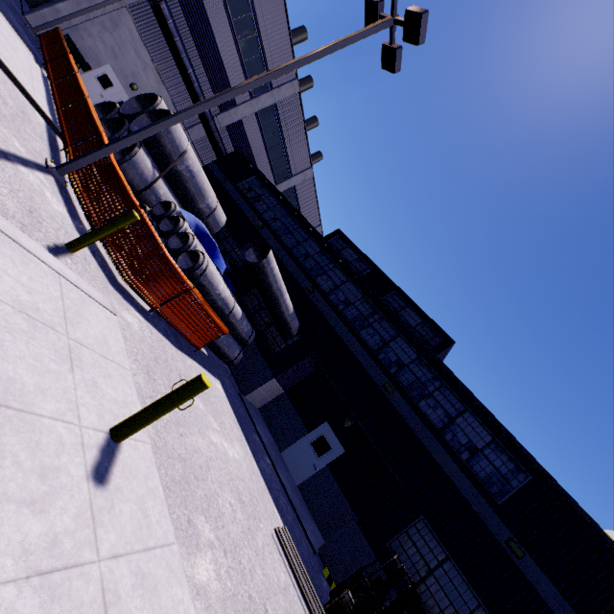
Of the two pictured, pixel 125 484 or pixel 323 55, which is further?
pixel 323 55

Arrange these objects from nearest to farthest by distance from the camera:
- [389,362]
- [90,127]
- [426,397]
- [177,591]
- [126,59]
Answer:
[177,591] < [90,127] < [426,397] < [389,362] < [126,59]

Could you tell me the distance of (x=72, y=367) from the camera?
11.8 ft

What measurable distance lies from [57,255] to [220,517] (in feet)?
17.0

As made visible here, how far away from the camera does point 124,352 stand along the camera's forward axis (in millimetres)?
5016

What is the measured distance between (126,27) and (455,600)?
30973mm

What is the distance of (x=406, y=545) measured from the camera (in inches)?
392

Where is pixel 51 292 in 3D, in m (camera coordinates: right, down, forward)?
(-3.37, -0.20, 4.05)

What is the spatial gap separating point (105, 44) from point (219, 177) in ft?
30.6

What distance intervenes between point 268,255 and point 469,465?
10130 mm

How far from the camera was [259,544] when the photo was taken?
6145 mm

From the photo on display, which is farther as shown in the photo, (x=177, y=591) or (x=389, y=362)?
(x=389, y=362)

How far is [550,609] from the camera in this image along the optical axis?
28.2 feet

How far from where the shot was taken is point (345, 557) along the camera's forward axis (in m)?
9.91

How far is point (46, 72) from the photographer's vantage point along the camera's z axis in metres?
12.7

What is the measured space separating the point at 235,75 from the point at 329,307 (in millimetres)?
20039

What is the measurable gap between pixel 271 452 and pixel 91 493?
9.92 m

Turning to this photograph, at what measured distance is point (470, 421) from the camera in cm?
1152

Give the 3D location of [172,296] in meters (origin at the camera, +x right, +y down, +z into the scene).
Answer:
(-3.54, -0.26, 8.06)

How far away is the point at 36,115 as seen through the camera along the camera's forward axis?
332 inches

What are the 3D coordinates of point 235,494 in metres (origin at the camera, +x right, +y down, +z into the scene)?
(-1.50, 3.94, 6.44)

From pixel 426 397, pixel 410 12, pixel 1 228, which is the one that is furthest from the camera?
pixel 426 397

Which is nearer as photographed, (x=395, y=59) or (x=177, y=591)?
(x=177, y=591)
